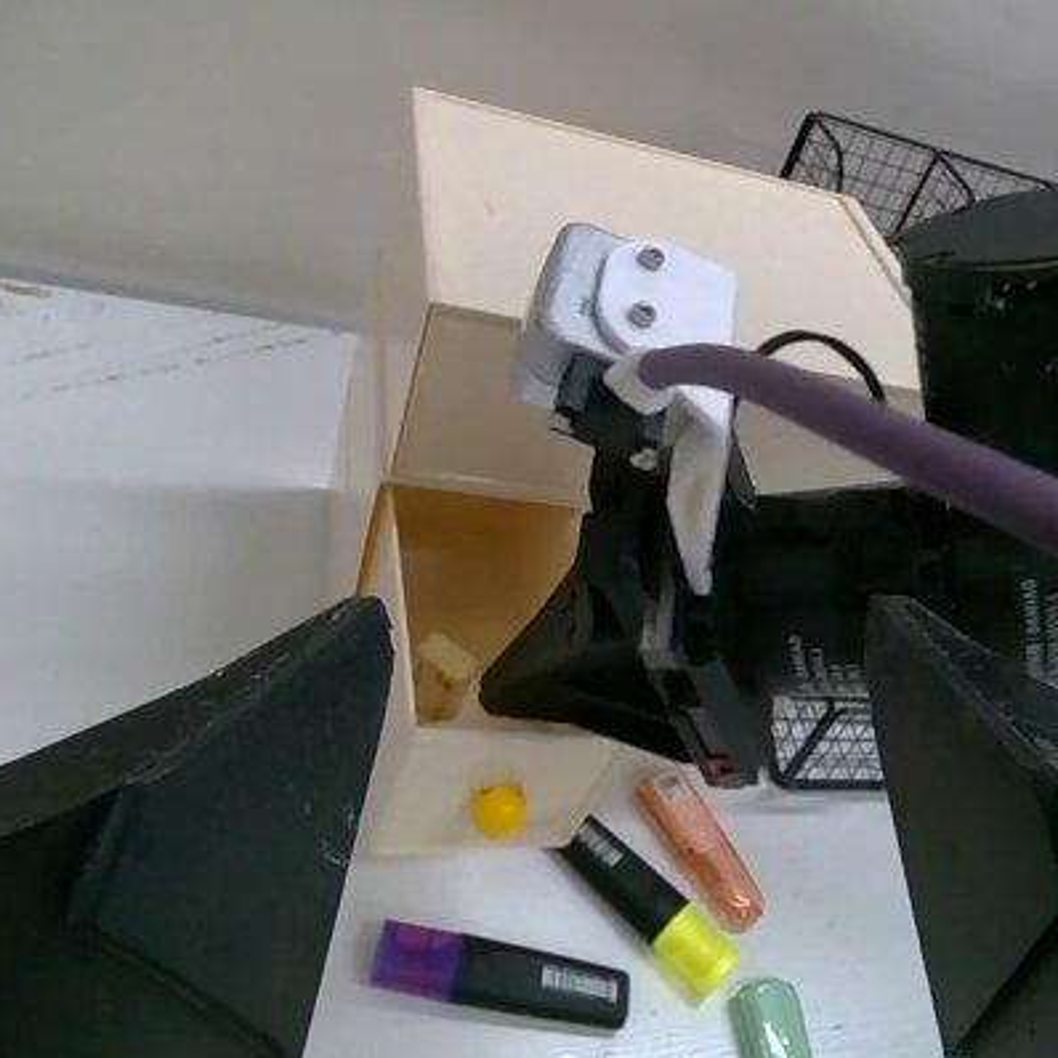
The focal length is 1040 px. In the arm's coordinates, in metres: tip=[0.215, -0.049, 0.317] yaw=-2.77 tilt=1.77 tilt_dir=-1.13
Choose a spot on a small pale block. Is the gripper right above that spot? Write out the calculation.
Small pale block: pixel (442, 657)
Spot straight below the gripper: below the image
Error right in the image ≈ -0.010 m
Error up in the image ≈ 0.161 m
Image right, in the arm's axes = (cos(yaw), sin(yaw)) = (cos(-2.77), sin(-2.77)) = (-0.932, -0.363)
Image up, in the arm's axes = (-sin(yaw), cos(yaw)) = (0.363, -0.932)
Move = error right × image right + error up × image up = -0.010 × (-0.932, -0.363) + 0.161 × (0.363, -0.932) = (0.068, -0.146) m
New position = tip + move = (0.215, -0.049) + (0.068, -0.146) = (0.283, -0.195) m
Distance to move = √(0.068² + (-0.146)²) = 0.161 m
Lined up (within 0.02 m)? 0.161 ≥ 0.02, so no
